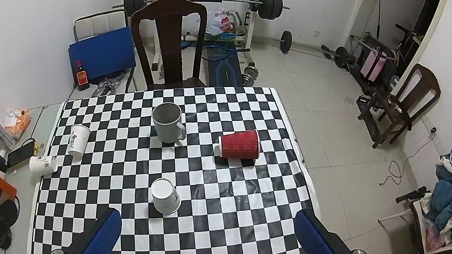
Say the depth of the red ribbed paper cup at pixel (239, 145). Round it. Answer in a sentence. The red ribbed paper cup at pixel (239, 145) sits about 0.59 metres away.
How wide should I open the fingers to get around the red ribbed paper cup at pixel (239, 145)? Round it. Tell me briefly. 0.08 metres, roughly.
Next, the distance between the dark wooden chair at pixel (170, 43) and the red ribbed paper cup at pixel (239, 145). Round it. Tell me briefly. I get 0.85 metres.
Can you estimate how long the red ribbed paper cup at pixel (239, 145) is? Round it. Tell me briefly. close to 0.11 metres
I'd like the distance from the camera to the dark wooden chair. Round it. Tell me briefly. It's roughly 1.10 metres from the lens.
what depth is the white paper cup at pixel (165, 196) at
Round it. Tell me briefly. 0.47 metres, roughly.
How far away does the checkered table sit from the point where this was shot? Round it. Tell me briefly. 0.50 metres.
